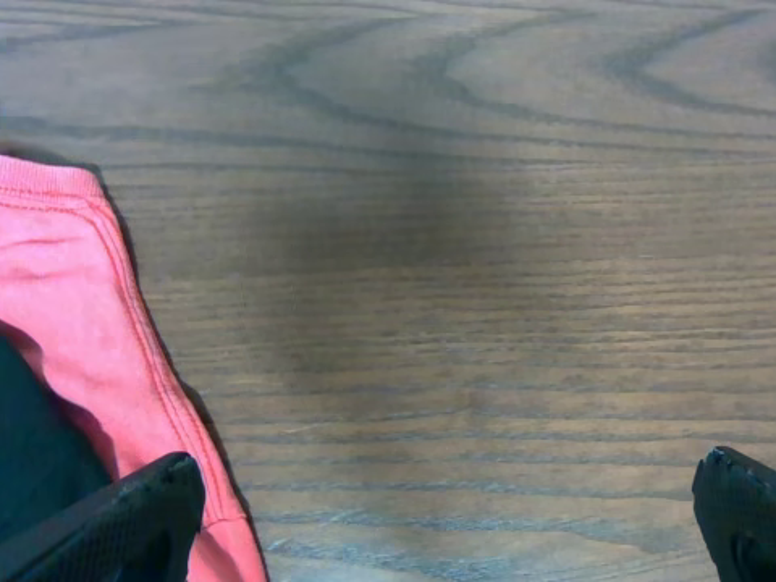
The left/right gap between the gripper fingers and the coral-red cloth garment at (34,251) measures 18 centimeters to the left.
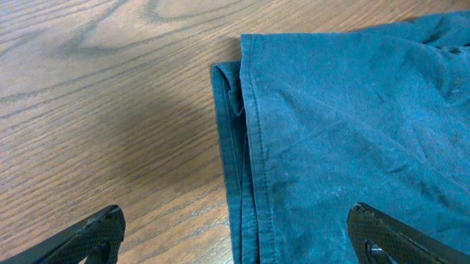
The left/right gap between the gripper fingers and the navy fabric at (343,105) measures 11 centimeters to the right.
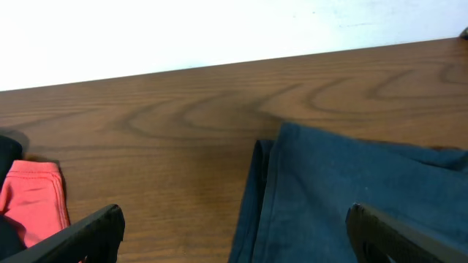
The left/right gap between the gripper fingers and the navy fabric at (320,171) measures 11 centimeters to the right.
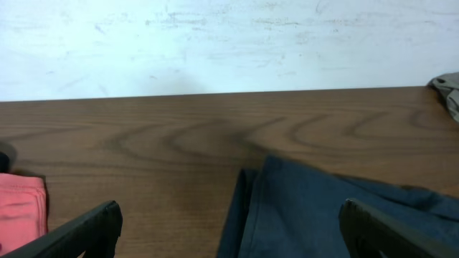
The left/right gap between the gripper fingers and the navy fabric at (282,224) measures 7 centimeters to the right.
